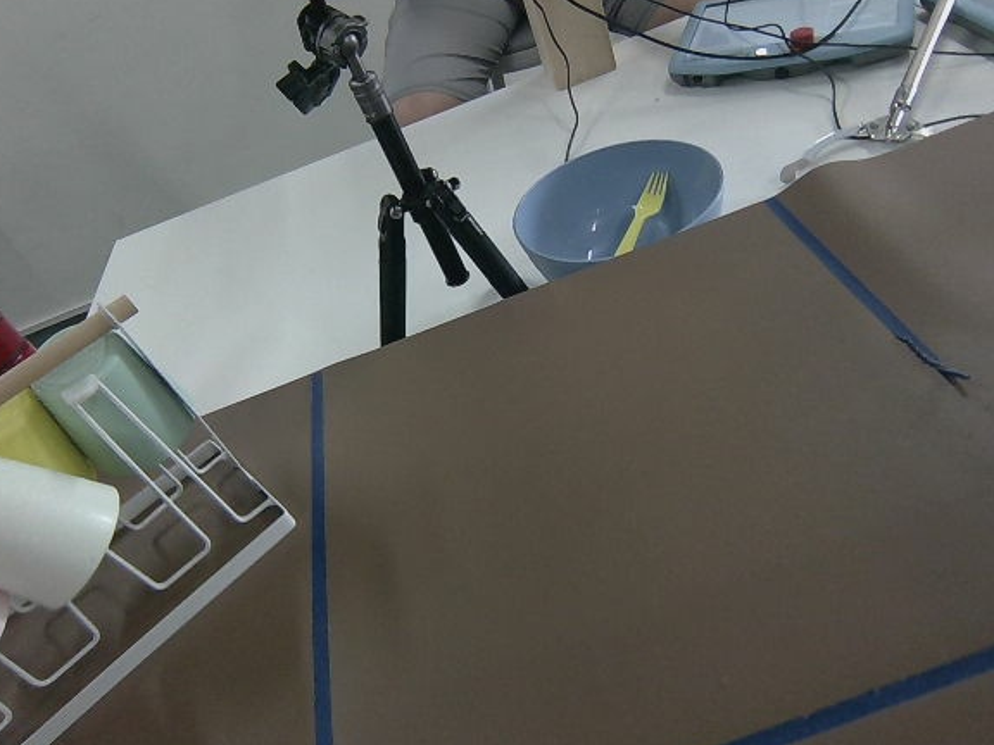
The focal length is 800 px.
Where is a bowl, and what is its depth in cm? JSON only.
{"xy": [570, 219], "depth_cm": 79.0}
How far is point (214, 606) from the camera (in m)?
0.51
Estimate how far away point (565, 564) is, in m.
0.46
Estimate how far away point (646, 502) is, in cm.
47.1
